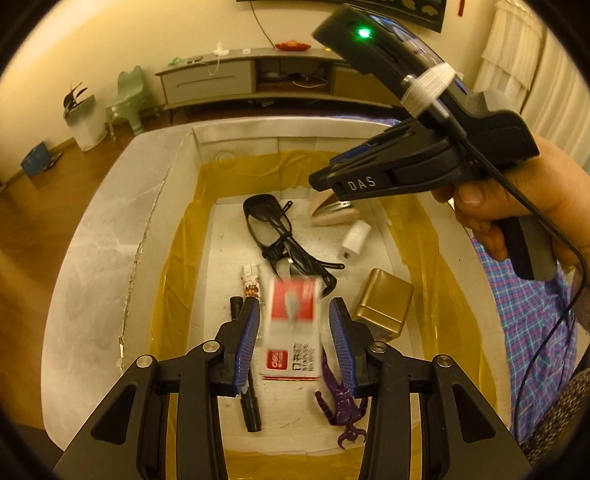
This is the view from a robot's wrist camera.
The scene depth at the surface at (423, 246) is 8 inches.
Along the camera's viewing axis, the surface at (264, 81) is 47 inches out.
The surface at (99, 251) lies at roughly 10 inches from the camera.
Looking at the surface at (103, 175) and the surface at (247, 281), the camera sits closer to the surface at (247, 281).
As the crow flies, the surface at (423, 246) to the surface at (198, 146) is 10 inches.
Relative to the camera, the surface at (198, 146) sits at a depth of 8 inches.
